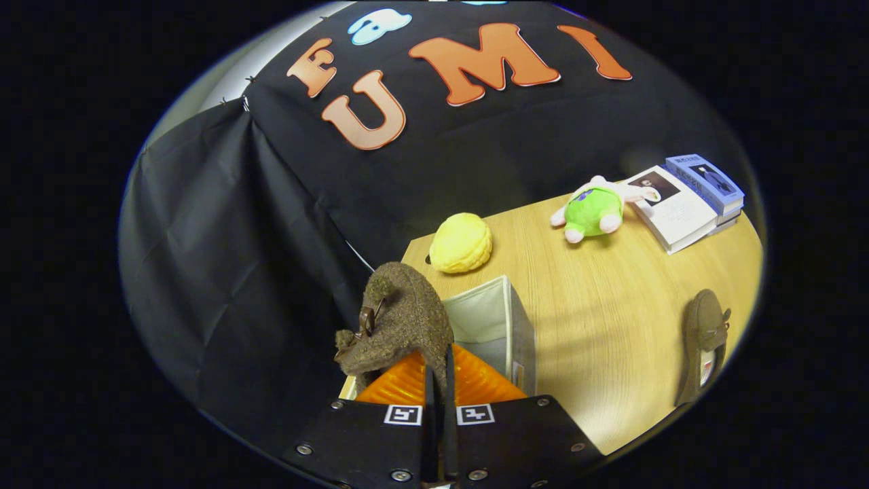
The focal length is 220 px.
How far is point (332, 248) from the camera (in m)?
0.87
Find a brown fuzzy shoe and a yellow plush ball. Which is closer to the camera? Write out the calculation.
Brown fuzzy shoe: at (400, 319), depth ~ 13.9 cm
Yellow plush ball: at (461, 242), depth ~ 49.2 cm
Compare the depths: 13.9 < 49.2
Closer to the camera: brown fuzzy shoe
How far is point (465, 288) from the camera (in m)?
0.51
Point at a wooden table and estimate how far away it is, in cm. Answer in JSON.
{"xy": [611, 319], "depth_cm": 26.2}
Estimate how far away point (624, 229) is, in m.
0.36
